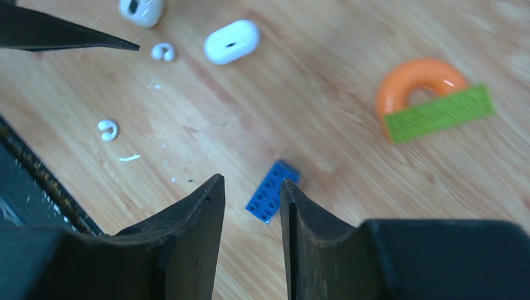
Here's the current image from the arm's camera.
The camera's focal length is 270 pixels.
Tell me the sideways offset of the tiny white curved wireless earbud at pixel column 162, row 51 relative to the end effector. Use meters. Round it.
Left 0.12 m.

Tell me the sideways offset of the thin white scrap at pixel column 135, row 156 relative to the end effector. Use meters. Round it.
Left 0.17 m.

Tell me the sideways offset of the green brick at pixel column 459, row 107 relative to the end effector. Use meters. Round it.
Right 0.20 m.

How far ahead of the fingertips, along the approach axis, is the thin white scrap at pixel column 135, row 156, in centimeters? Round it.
About 15 cm.

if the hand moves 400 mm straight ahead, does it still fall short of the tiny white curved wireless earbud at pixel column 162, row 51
No.

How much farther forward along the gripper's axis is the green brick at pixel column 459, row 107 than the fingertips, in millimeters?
About 120 mm.

